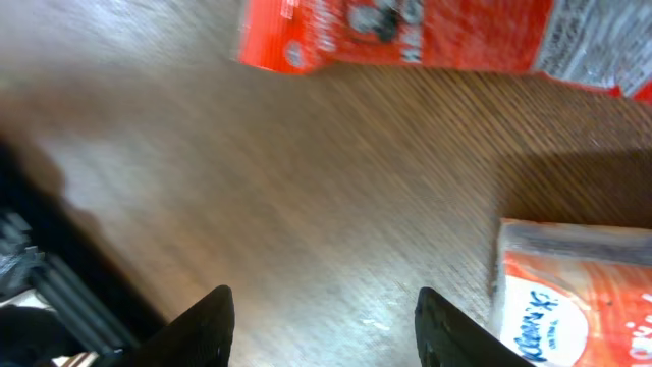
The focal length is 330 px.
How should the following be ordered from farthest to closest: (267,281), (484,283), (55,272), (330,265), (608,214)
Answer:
(55,272) → (267,281) → (330,265) → (484,283) → (608,214)

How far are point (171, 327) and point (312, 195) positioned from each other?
10.4 centimetres

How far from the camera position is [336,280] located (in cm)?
17.7

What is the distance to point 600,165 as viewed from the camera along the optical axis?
119 millimetres

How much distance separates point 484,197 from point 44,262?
12.07 inches

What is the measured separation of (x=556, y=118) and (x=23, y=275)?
1.179 ft

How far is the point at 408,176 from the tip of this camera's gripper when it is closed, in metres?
0.07

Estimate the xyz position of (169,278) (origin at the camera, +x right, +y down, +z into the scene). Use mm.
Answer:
(-106, 67, 227)

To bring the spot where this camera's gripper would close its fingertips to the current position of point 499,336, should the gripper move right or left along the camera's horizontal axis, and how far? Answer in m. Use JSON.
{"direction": "right", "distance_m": 0.067}

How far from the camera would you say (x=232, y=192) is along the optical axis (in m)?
0.18

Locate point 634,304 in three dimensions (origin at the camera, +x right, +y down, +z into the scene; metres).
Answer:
(0.095, 0.037, 0.100)

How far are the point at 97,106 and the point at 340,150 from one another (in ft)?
0.51

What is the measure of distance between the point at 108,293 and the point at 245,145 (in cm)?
18.0

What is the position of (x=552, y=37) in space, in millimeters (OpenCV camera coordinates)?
(63, -39, 89)

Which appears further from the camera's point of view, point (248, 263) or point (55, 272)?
point (55, 272)

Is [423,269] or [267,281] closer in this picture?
[423,269]

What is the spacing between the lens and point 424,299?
8.8 centimetres

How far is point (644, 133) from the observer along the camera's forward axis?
0.11 metres

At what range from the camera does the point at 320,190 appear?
6.45 inches

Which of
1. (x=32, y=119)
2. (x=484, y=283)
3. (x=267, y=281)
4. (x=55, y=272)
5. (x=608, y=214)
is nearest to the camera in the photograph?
(x=608, y=214)

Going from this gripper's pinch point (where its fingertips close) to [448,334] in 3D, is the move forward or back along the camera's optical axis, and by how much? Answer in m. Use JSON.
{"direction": "back", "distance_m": 0.024}

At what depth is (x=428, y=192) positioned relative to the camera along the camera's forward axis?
0.14 meters

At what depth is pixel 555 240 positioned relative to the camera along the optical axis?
0.379 ft

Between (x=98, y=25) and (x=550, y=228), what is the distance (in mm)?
241

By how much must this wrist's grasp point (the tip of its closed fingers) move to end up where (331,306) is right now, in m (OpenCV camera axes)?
(0.005, 0.034, 0.089)

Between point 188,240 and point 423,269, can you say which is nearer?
point 423,269

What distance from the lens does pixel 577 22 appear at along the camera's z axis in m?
0.08
